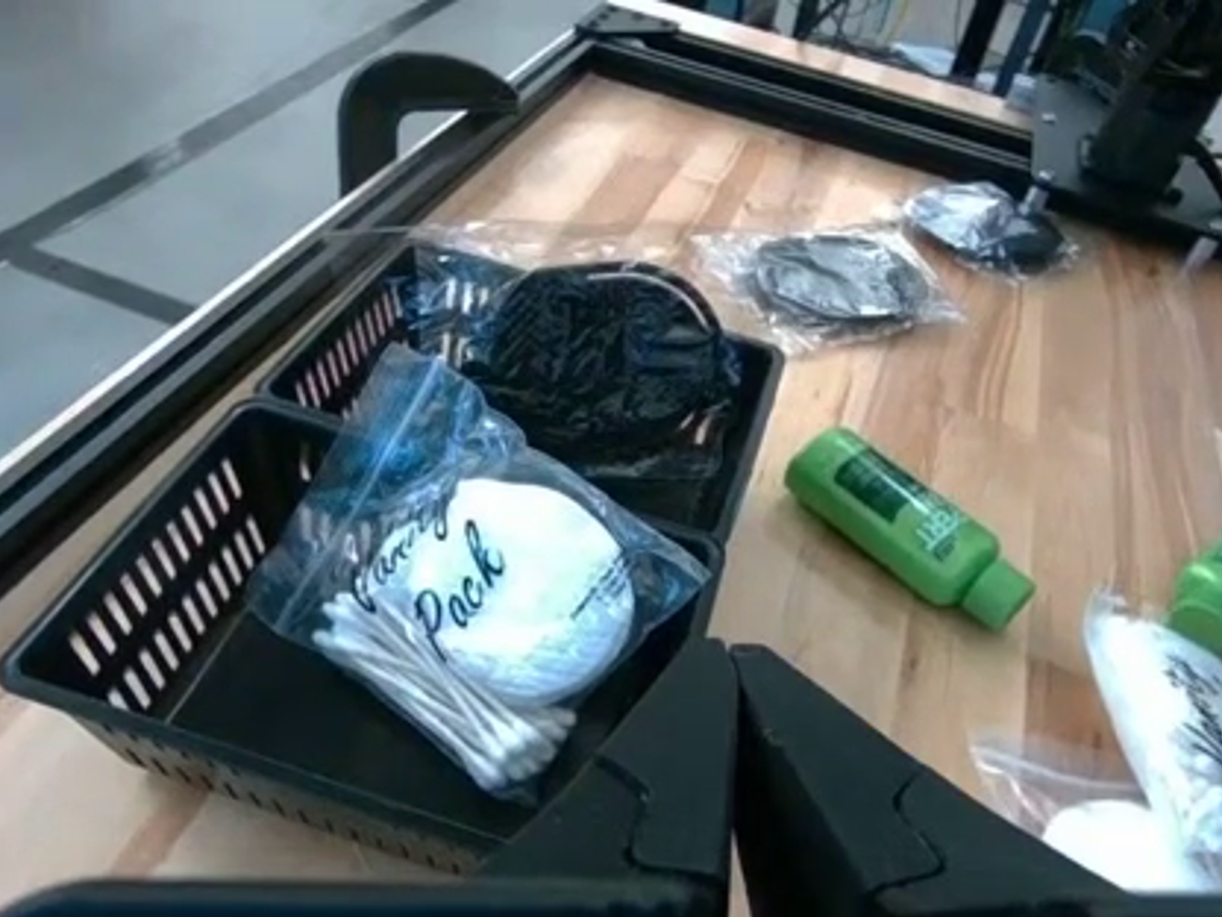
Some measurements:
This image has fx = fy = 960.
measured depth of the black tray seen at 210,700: 28 centimeters
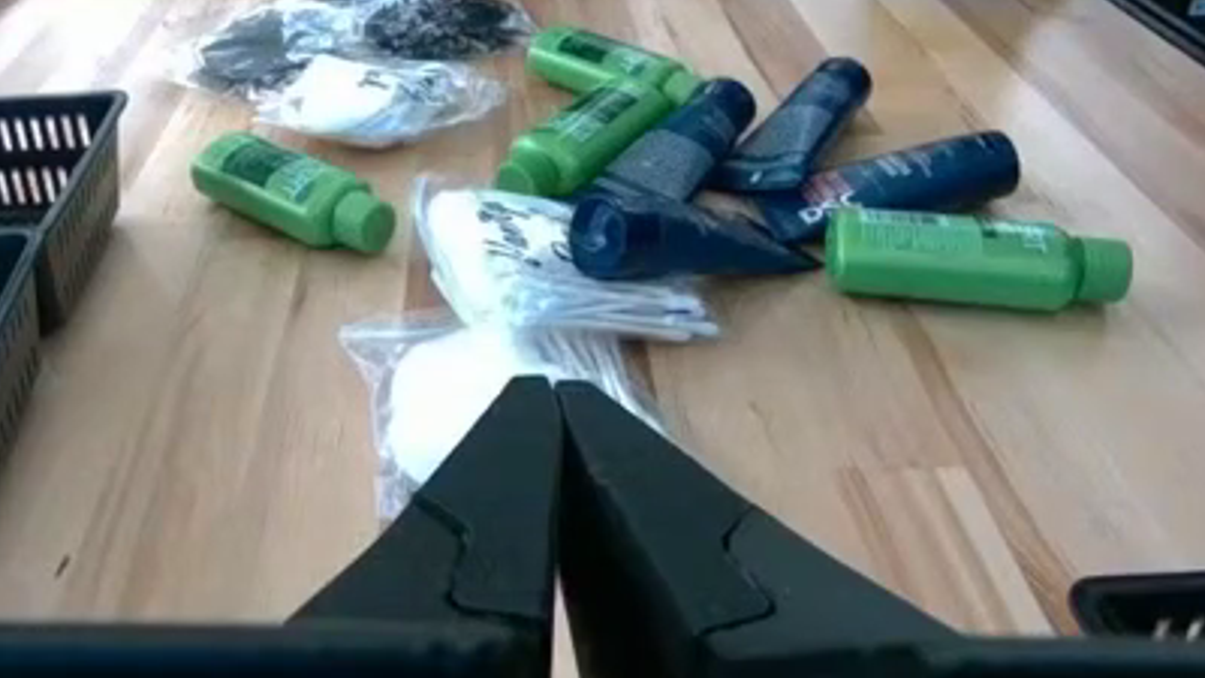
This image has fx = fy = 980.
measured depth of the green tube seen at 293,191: 41 centimeters
